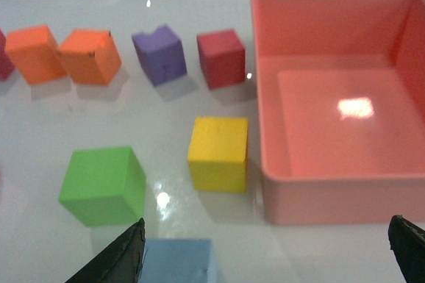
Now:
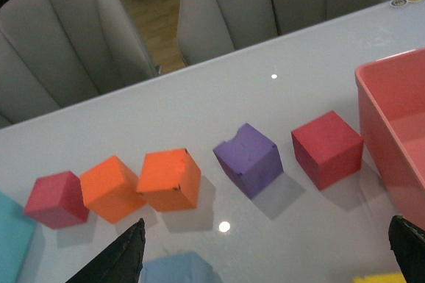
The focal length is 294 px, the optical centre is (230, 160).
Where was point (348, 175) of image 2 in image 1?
[235, 83]
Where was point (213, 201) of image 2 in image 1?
[124, 84]
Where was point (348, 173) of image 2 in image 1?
[235, 82]
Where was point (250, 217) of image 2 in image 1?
[149, 98]
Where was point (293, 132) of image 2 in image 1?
[197, 35]
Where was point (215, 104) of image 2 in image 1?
[152, 21]
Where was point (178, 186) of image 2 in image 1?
[93, 52]
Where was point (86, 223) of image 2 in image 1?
[6, 82]
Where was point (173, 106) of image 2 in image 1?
[116, 16]
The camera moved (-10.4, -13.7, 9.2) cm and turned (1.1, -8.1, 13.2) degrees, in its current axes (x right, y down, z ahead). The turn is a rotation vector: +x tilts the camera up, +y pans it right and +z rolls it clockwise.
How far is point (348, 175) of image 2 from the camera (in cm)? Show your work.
Same point in image 1: (235, 83)
Lens distortion: small
Corrected for the turn = (235, 83) rotated by (-1.1, 8.1, -13.2) degrees = (259, 84)
Shift in y = 84 − 175 = -91 px
Pixels from centre = 84 − 160 = -76 px
Depth = (focal length × move down − pixels from centre × move ahead) ÷ shift = (294 × (-13.7) − (-76) × 9.2) ÷ (-91) = (-4027.8 − (-699.2)) ÷ (-91) = -3328.6 ÷ (-91) = 36.6 cm
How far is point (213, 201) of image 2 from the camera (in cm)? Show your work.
Same point in image 1: (124, 84)
Lens distortion: small
Corrected for the turn = (124, 84) rotated by (-1.1, 8.1, -13.2) degrees = (156, 113)
Shift in y = 113 − 201 = -88 px
Pixels from centre = 113 − 160 = -47 px
Depth = (focal length × move down − pixels from centre × move ahead) ÷ shift = (294 × (-13.7) − (-47) × 9.2) ÷ (-88) = (-4027.8 − (-432.4)) ÷ (-88) = -3595.4 ÷ (-88) = 40.9 cm
